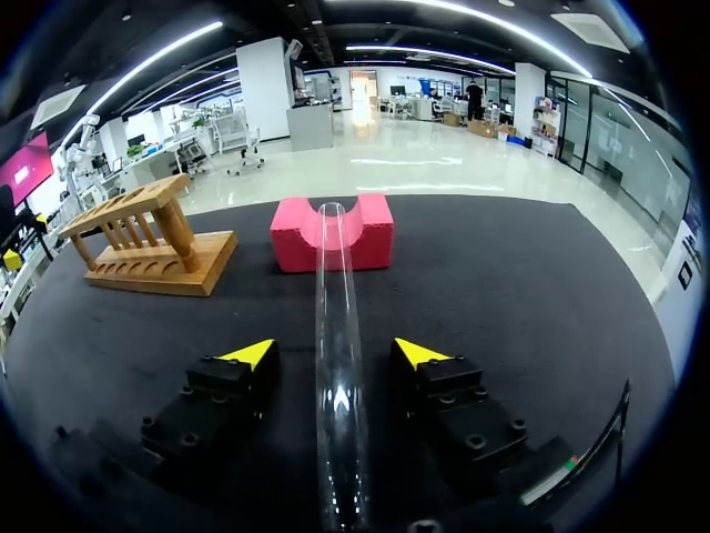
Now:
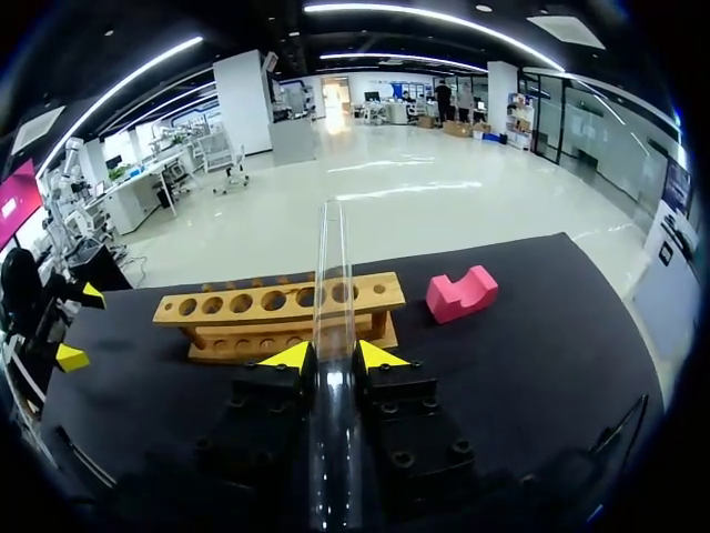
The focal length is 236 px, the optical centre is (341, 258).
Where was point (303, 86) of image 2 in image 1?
[330, 76]
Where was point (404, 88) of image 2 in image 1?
[432, 85]
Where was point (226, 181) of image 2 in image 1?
[241, 163]
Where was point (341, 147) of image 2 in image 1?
[365, 139]
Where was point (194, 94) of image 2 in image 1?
[219, 79]
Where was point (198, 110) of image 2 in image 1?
[224, 95]
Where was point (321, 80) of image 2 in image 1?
[349, 72]
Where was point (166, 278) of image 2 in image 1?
hidden
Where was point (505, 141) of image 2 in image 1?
[529, 145]
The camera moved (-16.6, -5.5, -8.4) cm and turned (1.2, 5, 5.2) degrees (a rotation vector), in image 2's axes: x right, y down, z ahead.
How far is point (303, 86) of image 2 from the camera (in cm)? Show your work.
In image 1: (330, 76)
Lens distortion: too large to triangulate
Depth by eye ≈ 500.9 cm
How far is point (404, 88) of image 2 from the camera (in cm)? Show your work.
In image 1: (432, 85)
Lens distortion: too large to triangulate
Depth by eye ≈ 523.5 cm
